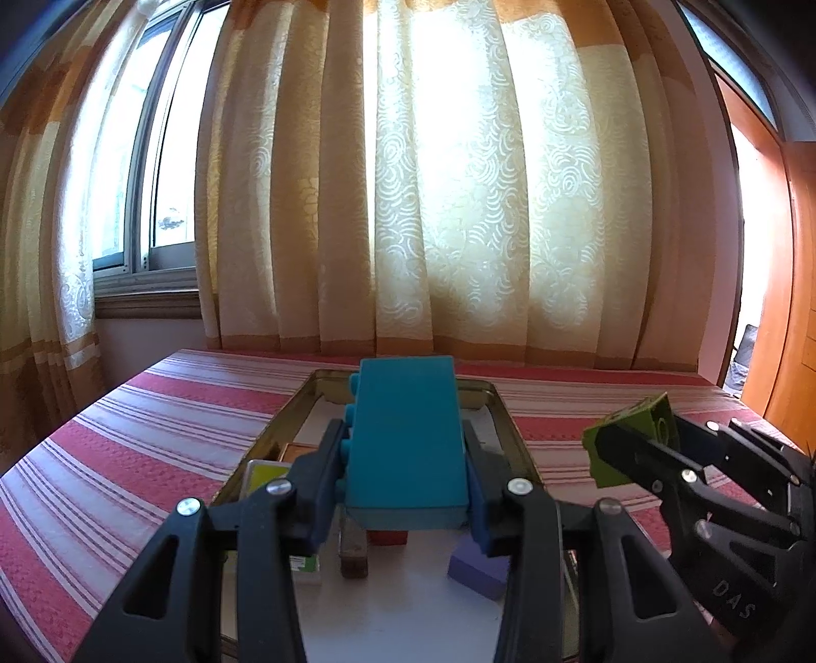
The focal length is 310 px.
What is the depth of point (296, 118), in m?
0.369
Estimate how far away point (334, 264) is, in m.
0.456
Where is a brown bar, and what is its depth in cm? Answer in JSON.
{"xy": [353, 551], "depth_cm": 14.4}
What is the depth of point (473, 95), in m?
0.361
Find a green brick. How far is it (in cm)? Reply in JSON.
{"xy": [610, 473], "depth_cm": 10.6}
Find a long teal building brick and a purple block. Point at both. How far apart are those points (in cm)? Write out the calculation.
Long teal building brick: pixel (408, 434), depth ≈ 10.3 cm
Purple block: pixel (480, 566), depth ≈ 13.8 cm
Gap across the image ≈ 10.1 cm
Depth gap = 13.8 − 10.3 = 3.5 cm
Straight-line distance = √(gap across the image² + depth gap²) = √(10.1² + 3.5²) = 10.7 cm
